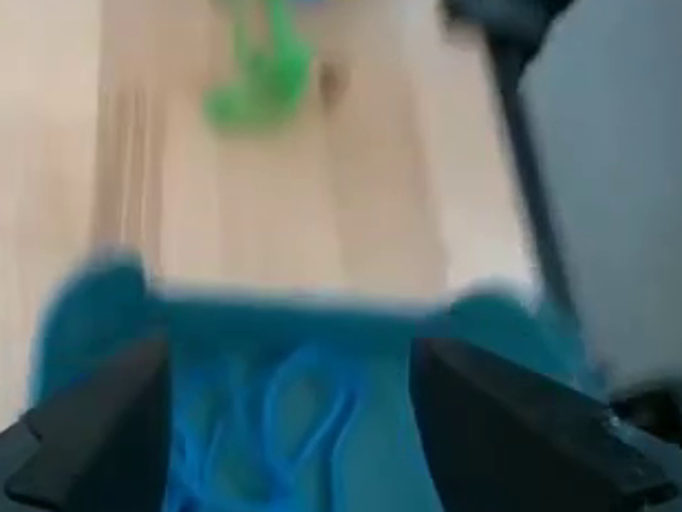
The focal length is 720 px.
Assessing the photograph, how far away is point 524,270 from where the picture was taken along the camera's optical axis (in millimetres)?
316

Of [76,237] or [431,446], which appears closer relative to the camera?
[431,446]

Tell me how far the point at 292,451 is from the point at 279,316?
45 millimetres

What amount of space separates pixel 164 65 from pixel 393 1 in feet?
0.430

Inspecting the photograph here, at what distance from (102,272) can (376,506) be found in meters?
0.123

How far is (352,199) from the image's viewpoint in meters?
0.291

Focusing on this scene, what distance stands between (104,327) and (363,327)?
0.271 ft

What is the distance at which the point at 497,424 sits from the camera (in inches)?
3.31

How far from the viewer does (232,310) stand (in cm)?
20.8

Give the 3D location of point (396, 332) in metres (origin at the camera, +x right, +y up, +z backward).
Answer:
(0.017, -0.025, -0.237)

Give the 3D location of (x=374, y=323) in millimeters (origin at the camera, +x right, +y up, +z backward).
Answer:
(9, -21, -231)

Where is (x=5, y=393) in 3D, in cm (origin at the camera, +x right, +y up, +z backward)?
(-10.0, -4.2, -20.2)

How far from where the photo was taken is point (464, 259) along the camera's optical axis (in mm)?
303

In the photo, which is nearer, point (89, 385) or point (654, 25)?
point (89, 385)

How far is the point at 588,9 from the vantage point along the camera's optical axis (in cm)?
191.5

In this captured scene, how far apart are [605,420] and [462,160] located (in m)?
0.255

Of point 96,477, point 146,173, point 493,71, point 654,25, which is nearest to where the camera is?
point 96,477

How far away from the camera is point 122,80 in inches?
10.47

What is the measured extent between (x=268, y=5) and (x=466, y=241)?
5.30 inches

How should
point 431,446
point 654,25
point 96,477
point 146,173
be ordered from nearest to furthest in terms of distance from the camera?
1. point 96,477
2. point 431,446
3. point 146,173
4. point 654,25

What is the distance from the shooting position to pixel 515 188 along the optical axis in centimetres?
33.4

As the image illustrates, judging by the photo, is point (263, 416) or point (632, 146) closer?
point (263, 416)

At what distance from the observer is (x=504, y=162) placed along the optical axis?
33.9 centimetres
